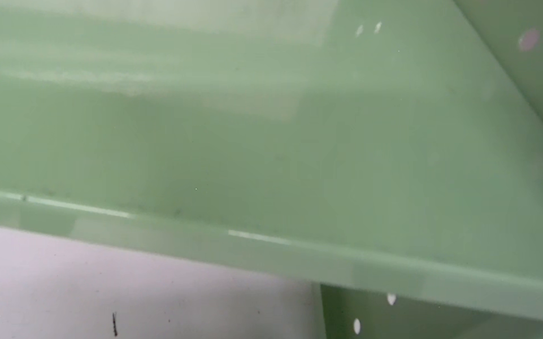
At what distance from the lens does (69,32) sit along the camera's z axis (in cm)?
8.6

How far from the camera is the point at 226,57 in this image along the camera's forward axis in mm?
95

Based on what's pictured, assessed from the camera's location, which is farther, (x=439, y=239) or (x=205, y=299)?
(x=205, y=299)

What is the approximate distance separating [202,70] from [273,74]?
0.018 meters

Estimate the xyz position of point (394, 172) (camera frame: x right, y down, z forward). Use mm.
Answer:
(23, 0, 85)

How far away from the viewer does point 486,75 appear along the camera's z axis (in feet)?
0.395

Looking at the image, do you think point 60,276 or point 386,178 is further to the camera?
point 60,276

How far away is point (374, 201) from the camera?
0.257 ft

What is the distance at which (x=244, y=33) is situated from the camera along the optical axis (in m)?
0.104

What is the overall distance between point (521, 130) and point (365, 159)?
4.4cm

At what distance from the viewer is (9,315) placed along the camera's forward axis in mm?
151

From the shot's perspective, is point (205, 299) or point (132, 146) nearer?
point (132, 146)

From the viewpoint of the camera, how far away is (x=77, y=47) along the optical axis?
8.3 cm

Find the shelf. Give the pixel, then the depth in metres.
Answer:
[101, 98], 0.076 metres

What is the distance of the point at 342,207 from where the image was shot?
0.076 m

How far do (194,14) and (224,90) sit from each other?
31 mm

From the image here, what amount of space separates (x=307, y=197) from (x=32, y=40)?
2.82 inches

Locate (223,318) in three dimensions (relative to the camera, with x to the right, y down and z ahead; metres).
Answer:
(-0.024, 0.066, 0.183)
